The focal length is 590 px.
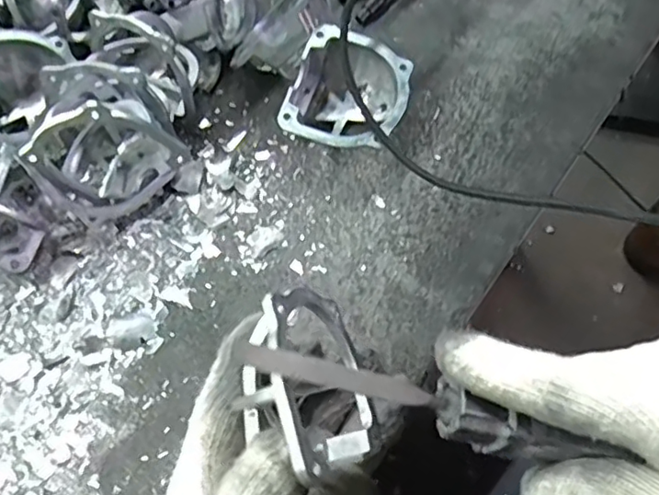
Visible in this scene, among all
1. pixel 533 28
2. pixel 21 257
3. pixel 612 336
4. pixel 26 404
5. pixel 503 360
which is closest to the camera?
pixel 503 360

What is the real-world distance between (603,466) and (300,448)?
0.124m

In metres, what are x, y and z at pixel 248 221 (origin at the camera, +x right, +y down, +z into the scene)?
(-0.056, -0.018, 0.411)

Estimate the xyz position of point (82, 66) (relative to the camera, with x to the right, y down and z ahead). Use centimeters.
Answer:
(-15.7, -11.5, 37.8)

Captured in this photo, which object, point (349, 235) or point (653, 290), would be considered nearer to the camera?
point (349, 235)

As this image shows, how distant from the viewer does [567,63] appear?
0.458m

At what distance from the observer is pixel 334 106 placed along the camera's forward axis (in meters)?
0.440

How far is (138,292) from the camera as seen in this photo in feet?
1.290

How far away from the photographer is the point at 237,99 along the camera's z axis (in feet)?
1.509

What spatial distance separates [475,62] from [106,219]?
0.300m

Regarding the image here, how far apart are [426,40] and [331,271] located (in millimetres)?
211

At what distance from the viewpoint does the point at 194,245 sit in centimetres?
40.6

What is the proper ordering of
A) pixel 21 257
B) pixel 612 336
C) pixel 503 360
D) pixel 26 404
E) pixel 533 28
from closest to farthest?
pixel 503 360, pixel 26 404, pixel 21 257, pixel 533 28, pixel 612 336

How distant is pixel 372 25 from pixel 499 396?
352 mm

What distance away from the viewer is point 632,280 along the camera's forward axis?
1.248 meters

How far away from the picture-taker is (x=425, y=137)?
0.434 metres

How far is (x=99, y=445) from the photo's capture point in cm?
35.4

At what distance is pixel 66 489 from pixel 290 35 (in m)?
0.323

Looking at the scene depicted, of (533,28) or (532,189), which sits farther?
(533,28)

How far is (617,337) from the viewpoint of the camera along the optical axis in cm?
122.4

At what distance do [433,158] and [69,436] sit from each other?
0.297 meters

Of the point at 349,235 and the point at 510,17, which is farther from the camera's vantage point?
the point at 510,17

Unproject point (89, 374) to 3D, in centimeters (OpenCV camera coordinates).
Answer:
(-15.0, 7.9, 37.1)
